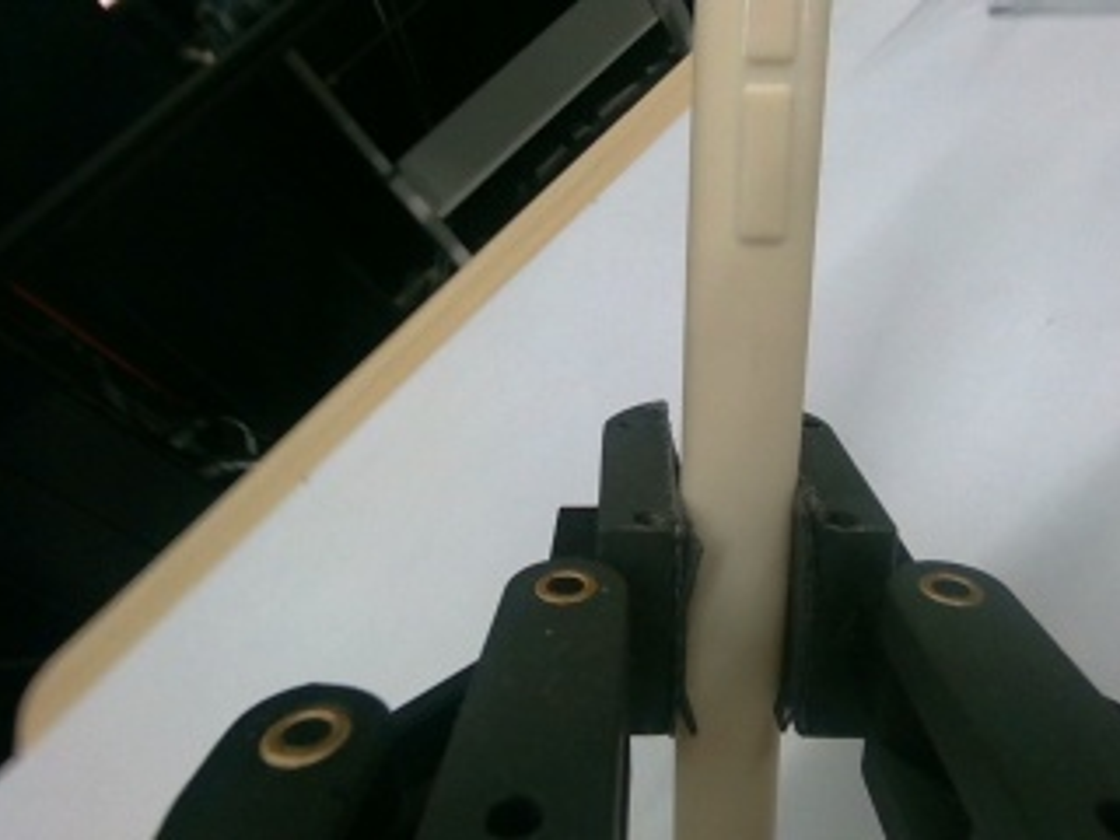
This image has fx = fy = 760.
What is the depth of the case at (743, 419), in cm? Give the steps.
Physical size ≈ 1.2 cm
Edge pixels: (684, 418), (800, 421)
Apparent size = √((800 − 684)² + (421 − 418)²) = 116 px
Distance from the camera = focal length × physical size / apparent size = 760 × 1.2 / 116 = 7.9 cm
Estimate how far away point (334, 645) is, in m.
0.285
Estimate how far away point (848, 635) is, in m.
0.079
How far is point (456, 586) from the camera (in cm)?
27.1
